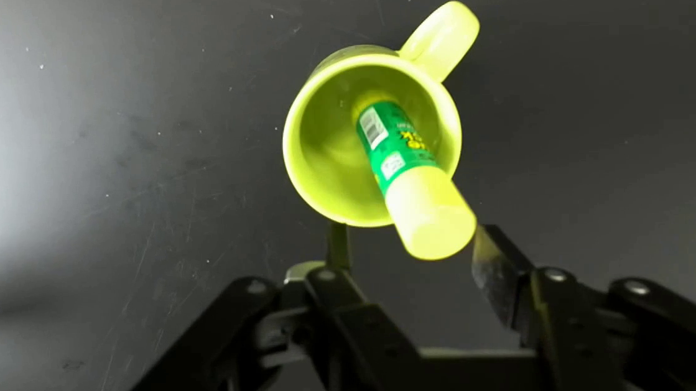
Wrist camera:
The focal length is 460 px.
- Which one is deeper in the image, pixel (17, 255) or pixel (345, 157)?
- pixel (17, 255)
- So how far away from us is pixel (58, 145) in this picture?
- about 317 millimetres
- Give the depth of pixel (124, 370) relative to the camera.
- about 395 millimetres
- How far apart are pixel (345, 157) and pixel (17, 255) in real space, point to point?
- about 272 millimetres
